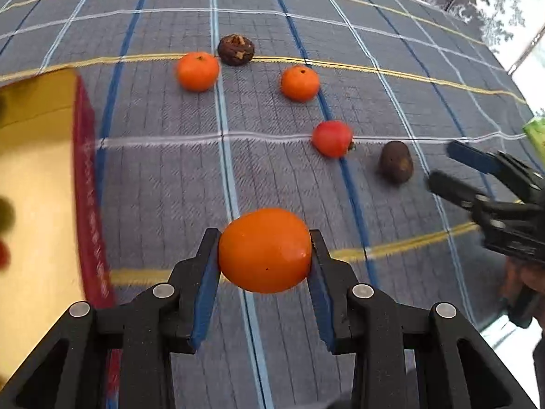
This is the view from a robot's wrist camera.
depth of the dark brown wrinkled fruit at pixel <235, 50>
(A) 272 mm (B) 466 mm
A
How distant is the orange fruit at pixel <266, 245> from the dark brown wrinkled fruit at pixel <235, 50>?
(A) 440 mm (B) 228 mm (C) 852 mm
B
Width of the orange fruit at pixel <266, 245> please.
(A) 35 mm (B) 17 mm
A
